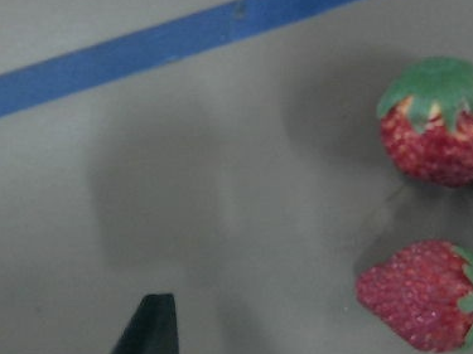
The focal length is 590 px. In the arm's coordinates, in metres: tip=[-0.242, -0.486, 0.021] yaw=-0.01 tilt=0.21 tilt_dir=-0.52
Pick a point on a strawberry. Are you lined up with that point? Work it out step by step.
Strawberry: at (428, 292)
Where the gripper would land: (336, 270)
Error right in the image ≈ 0.021 m
Error up in the image ≈ 0.003 m
Image right, in the arm's axes = (cos(yaw), sin(yaw)) = (cos(-0.01), sin(-0.01)) = (1.000, -0.010)
Image up, in the arm's axes = (-sin(yaw), cos(yaw)) = (0.010, 1.000)
Move = error right * image right + error up * image up = 0.021 * (1.000, -0.010) + 0.003 * (0.010, 1.000) = (0.021, 0.003) m
New position = tip + move = (-0.242, -0.486) + (0.021, 0.003) = (-0.221, -0.483) m
Distance to move = sqrt(0.021^2 + 0.003^2) = 0.021 m
Lined up (within 0.02 m)? 0.021 >= 0.02, so no
